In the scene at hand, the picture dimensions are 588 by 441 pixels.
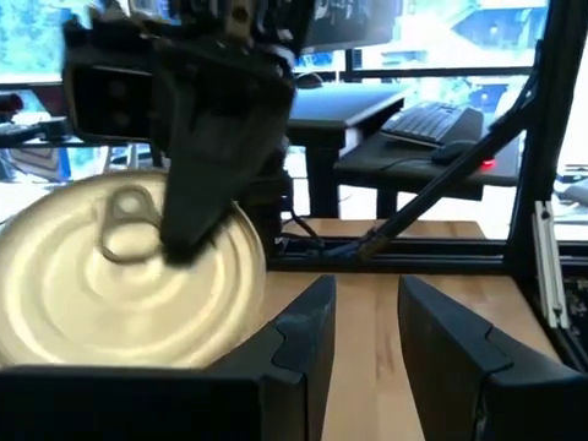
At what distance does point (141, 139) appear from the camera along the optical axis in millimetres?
214

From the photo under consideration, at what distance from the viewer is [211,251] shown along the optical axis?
0.158 metres

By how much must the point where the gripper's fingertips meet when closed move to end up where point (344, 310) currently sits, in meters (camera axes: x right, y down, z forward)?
(0.042, 0.089, 0.370)

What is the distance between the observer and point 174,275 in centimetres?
15.4

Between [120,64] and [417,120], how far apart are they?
857mm

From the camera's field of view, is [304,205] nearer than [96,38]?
No

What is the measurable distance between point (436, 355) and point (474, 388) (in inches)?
0.61

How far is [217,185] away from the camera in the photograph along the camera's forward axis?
153 mm

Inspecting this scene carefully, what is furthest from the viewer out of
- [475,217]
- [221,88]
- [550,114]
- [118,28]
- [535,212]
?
[475,217]

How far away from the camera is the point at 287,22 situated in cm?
18.2

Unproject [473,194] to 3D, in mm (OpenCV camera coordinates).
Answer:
(343, -50, 727)

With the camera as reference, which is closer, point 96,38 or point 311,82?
point 96,38

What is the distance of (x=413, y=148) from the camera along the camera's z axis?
0.850 m

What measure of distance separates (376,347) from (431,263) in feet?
0.560

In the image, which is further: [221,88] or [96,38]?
[96,38]

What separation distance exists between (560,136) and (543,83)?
64mm

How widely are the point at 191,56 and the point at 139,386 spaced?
15.2 centimetres

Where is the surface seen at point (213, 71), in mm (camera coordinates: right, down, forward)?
(-32, -61, 166)

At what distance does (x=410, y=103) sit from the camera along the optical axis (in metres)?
1.133

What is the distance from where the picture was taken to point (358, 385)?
372mm

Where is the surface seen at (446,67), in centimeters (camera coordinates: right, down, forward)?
(84.3, -84.3, 211.9)

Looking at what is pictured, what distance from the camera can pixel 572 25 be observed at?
389 millimetres

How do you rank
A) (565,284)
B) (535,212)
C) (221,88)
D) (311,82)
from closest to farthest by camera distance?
(221,88) → (535,212) → (565,284) → (311,82)

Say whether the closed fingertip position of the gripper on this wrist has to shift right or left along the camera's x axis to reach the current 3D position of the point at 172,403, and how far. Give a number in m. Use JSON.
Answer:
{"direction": "left", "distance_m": 0.031}

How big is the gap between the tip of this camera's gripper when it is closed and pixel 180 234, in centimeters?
7.3

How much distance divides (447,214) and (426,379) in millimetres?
668

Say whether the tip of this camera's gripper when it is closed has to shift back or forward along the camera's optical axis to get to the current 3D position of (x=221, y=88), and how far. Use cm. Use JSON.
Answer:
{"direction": "forward", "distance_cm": 6.2}
